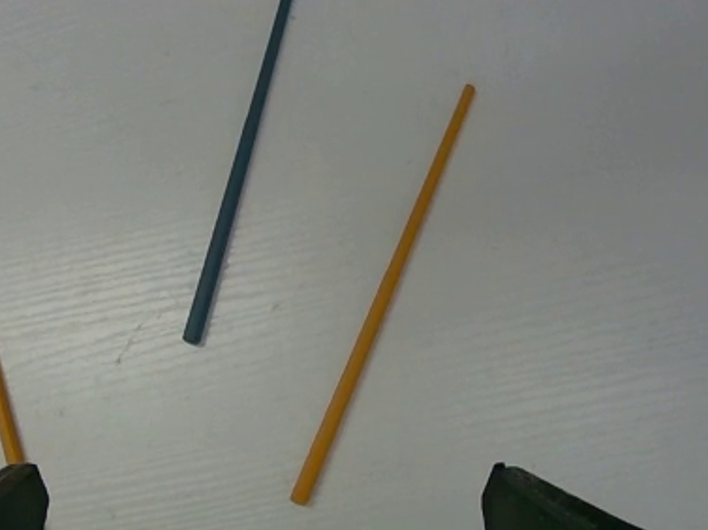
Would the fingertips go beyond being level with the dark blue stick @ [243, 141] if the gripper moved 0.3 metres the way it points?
yes
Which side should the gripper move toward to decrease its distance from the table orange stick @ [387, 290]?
right
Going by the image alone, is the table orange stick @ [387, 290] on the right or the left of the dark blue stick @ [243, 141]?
right
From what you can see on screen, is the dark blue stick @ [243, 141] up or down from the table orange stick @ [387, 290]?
up
